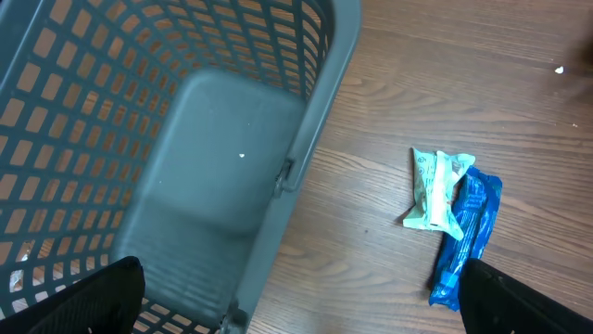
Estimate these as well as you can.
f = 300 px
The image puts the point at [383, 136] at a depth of 46.7cm.
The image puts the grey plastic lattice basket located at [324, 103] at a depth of 19.5cm.
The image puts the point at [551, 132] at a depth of 43.6cm.
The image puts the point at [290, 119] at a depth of 46.4cm.
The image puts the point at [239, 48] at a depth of 37.9cm.
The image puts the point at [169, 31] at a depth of 38.7cm.
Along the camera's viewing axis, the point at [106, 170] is 40.1cm out.
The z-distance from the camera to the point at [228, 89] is 48.4cm.
